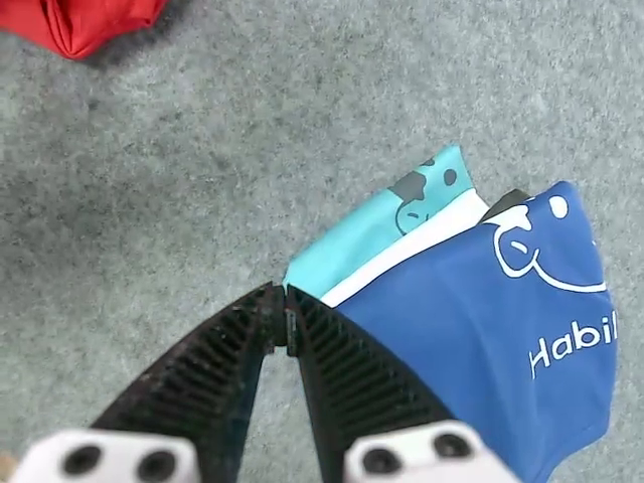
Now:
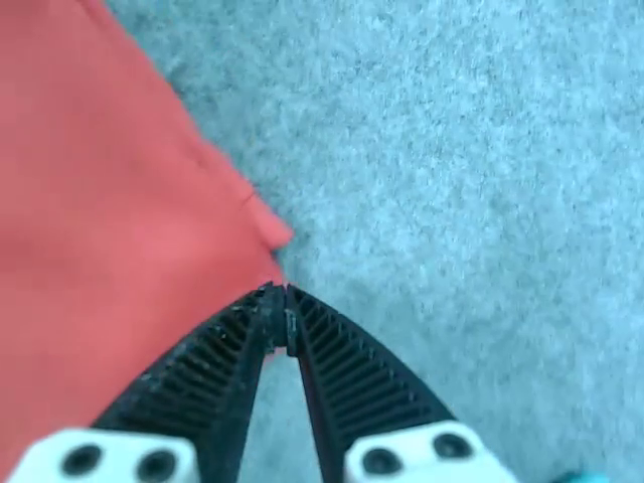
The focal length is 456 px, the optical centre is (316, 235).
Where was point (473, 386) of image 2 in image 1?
[355, 86]
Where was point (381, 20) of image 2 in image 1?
out of view
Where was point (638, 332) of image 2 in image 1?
[472, 47]
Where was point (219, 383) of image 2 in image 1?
on the gripper
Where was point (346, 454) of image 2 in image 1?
on the gripper
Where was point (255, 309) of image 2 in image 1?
on the gripper
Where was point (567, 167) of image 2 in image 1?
out of view
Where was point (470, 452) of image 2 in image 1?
on the gripper
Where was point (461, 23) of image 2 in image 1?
out of view
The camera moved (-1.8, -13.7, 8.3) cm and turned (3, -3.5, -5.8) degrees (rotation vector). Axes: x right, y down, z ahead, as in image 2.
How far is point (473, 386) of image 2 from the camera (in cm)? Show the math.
Same point in image 1: (355, 86)
Lens distortion: small
Corrected for the turn = (355, 86) rotated by (-3, 3.5, 5.8) degrees = (396, 117)
Shift in y = 117 - 386 = -269 px
Pixels from centre = 117 - 235 = -118 px
Depth = (focal length * move down - pixels from centre * move ahead) / shift = (456 * (-13.7) - (-118) * 8.3) / (-269) = (-6247.2 - (-979.4)) / (-269) = -5267.8 / (-269) = 19.6 cm
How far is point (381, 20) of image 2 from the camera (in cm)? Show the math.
Same point in image 1: out of view, so can't triangulate
Estimated depth ≈ 16.7 cm
